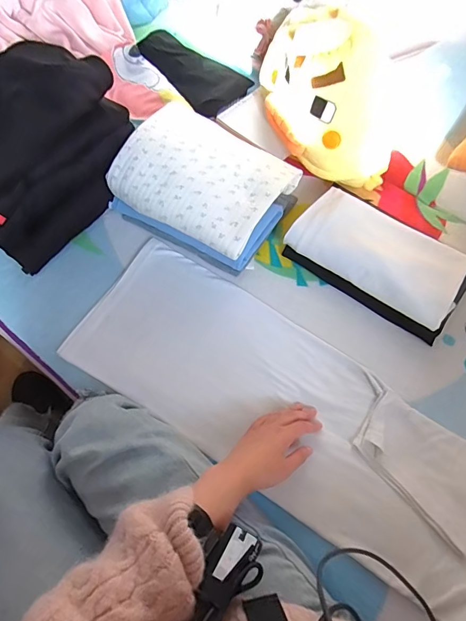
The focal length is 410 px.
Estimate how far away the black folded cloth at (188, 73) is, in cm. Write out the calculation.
Edges: (137, 43), (239, 100)
Actual size ≈ 25.3 cm
Size in the image = sqrt((239 - 137)^2 + (100 - 43)^2) = 117 px
Depth = focal length * actual size / size in the image = 410 * 25.3 / 117 = 88.7 cm
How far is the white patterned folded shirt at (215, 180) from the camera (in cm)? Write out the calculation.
Edges: (127, 140), (262, 216)
Actual size ≈ 25.1 cm
Size in the image = sqrt((262 - 127)^2 + (216 - 140)^2) = 155 px
Depth = focal length * actual size / size in the image = 410 * 25.1 / 155 = 66.4 cm
